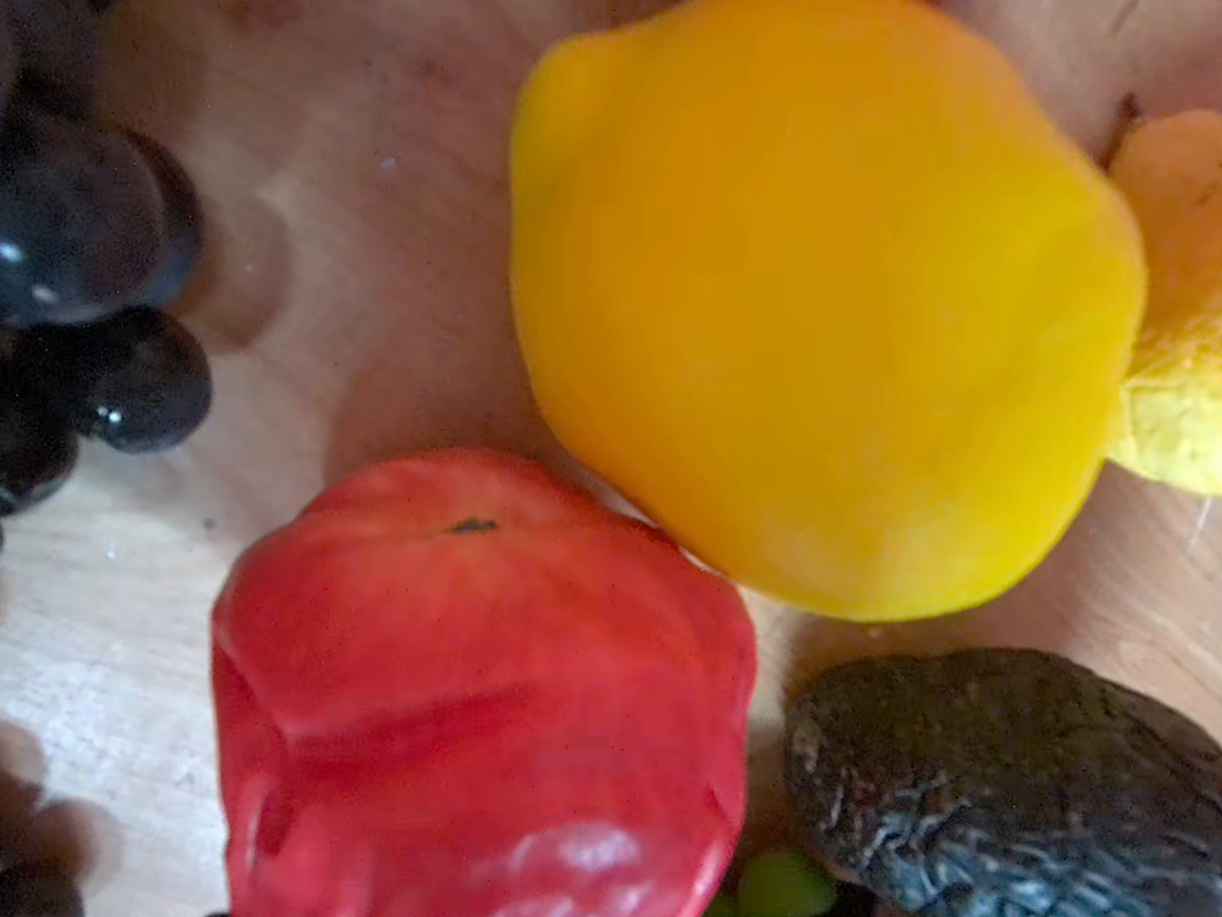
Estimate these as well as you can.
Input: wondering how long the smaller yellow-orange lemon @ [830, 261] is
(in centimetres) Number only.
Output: 7.8
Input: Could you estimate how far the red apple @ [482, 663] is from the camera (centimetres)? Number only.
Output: 7.6
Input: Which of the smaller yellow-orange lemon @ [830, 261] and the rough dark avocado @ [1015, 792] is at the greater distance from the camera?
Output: rough dark avocado
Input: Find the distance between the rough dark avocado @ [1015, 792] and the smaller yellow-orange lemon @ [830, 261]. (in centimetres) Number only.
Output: 9.2
